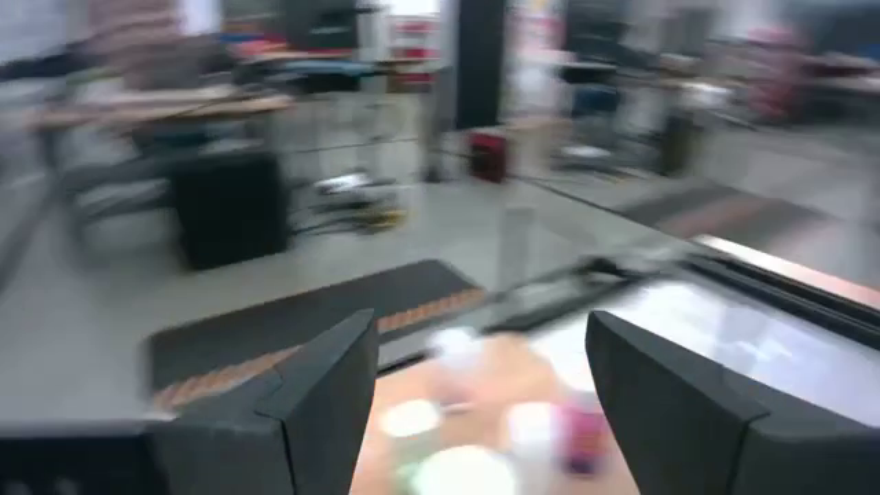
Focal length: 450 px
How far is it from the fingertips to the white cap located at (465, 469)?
154 mm.
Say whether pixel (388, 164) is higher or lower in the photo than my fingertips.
Higher.
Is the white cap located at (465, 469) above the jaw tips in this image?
No.
